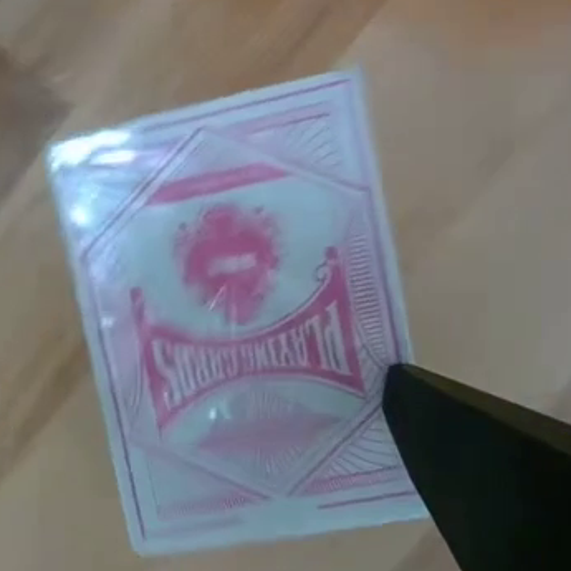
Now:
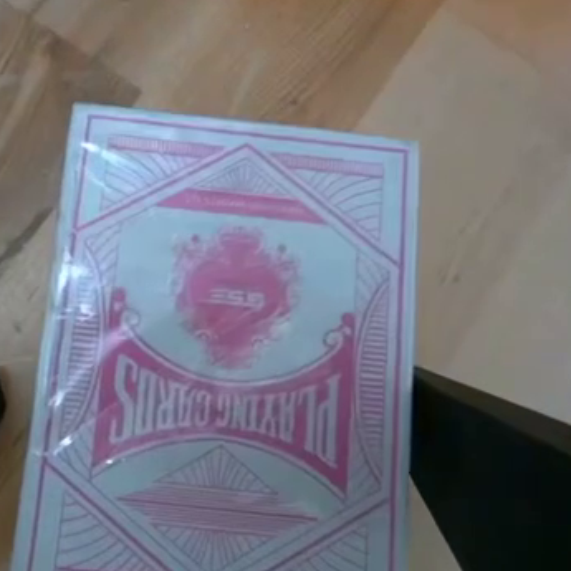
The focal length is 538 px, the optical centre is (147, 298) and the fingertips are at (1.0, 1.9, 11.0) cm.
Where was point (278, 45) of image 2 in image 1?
[219, 42]
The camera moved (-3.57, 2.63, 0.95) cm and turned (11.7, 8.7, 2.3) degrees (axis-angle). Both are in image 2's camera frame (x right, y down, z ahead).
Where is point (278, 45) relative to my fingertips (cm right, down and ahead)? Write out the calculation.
In image 1: (219, 42)
Lens distortion: small
Corrected for the turn = (219, 42) rotated by (-11.7, -8.7, -2.3) degrees = (127, 167)
Disparity in x = 127 - 278 = -151 px
Pixels from centre = 127 - 147 = -20 px
Depth = (focal length × move right - pixels from centre × move ahead) / disparity = (538 × (-3.57) - (-20) × 0.95) / (-151) = (-1920.66 - (-19)) / (-151) = -1901.66 / (-151) = 12.6 cm
Right of the camera = (x - centre x) × depth / focal length = (278 - 147) × 12.6 / 538 = 3.1 cm
Down from the camera = (y - centre y) × depth / focal length = (45 - 298) × 12.6 / 538 = -5.9 cm
From the fingertips = (right, down, depth) - fingertips = (3.1, -5.9, 12.6) - (1.0, 1.9, 11.0) = (2.1, -7.8, 1.6) cm
Would the fingertips close on that exact spot? no
